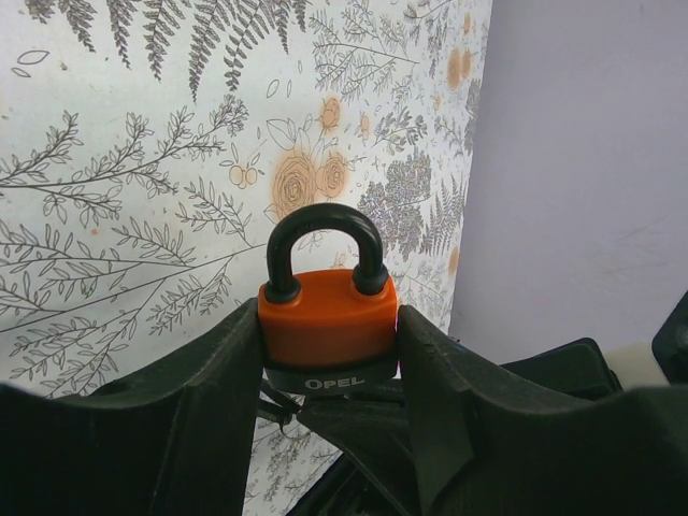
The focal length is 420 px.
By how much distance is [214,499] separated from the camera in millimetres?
85

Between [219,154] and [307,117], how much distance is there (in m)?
0.071

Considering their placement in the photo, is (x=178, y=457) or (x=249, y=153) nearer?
(x=178, y=457)

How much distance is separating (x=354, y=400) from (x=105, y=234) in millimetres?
115

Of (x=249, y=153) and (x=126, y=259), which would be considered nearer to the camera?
(x=126, y=259)

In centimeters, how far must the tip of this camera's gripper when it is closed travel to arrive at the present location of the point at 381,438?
6.0

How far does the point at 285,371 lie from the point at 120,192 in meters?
0.091

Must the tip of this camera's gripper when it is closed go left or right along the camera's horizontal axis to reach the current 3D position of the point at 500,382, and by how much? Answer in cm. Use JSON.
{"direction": "right", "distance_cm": 3.3}

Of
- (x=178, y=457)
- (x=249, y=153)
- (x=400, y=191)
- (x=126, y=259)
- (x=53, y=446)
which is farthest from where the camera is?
(x=400, y=191)

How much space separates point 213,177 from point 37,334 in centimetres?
9.2

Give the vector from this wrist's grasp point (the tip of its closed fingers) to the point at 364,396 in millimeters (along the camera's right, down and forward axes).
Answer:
(13, 37, 22)

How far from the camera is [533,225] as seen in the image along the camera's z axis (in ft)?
1.801

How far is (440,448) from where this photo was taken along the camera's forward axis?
0.087 m

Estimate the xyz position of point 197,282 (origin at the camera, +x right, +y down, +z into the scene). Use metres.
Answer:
(-0.064, 0.009, 0.195)

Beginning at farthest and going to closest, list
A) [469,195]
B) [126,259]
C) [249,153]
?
[469,195] > [249,153] > [126,259]

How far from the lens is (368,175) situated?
315 mm

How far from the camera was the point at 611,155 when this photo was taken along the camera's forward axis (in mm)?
493

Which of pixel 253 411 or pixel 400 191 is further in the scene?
pixel 400 191

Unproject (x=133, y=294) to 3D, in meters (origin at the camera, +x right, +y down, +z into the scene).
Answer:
(-0.081, 0.013, 0.168)

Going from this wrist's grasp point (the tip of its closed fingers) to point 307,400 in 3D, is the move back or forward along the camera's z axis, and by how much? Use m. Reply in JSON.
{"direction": "forward", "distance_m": 0.022}

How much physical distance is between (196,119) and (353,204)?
0.482 feet

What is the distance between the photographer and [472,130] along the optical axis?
0.522 m

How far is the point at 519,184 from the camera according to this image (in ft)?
1.795

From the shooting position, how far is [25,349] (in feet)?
0.451

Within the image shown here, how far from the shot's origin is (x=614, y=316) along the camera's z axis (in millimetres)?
524

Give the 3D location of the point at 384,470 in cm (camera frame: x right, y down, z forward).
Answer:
(2.1, 8.8, 17.6)

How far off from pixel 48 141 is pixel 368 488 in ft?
1.276
